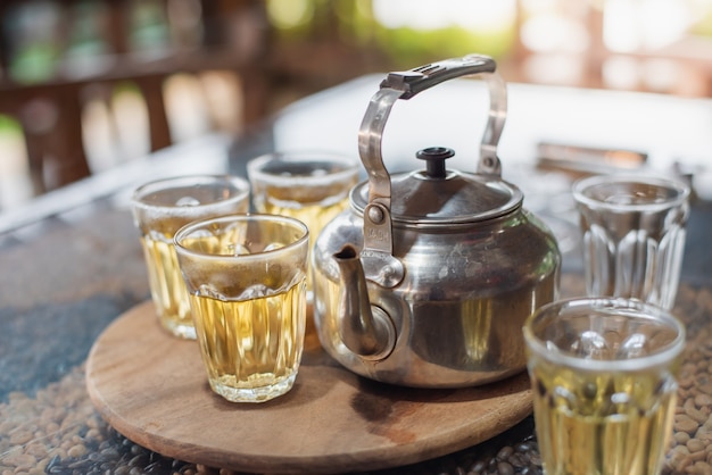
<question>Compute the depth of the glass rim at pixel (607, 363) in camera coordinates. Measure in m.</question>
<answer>0.619 meters</answer>
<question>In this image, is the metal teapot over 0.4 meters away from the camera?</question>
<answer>Yes</answer>
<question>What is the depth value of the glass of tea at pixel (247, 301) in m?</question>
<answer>0.751 meters</answer>
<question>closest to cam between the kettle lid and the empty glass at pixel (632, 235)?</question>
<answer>The kettle lid</answer>
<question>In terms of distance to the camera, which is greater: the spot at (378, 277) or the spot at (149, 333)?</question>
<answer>The spot at (149, 333)</answer>
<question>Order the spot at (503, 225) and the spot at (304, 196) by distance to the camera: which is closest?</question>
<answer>The spot at (503, 225)</answer>
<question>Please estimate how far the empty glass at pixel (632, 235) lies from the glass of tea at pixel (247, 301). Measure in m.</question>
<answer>0.267 meters</answer>
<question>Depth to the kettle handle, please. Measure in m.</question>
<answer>0.704 meters</answer>
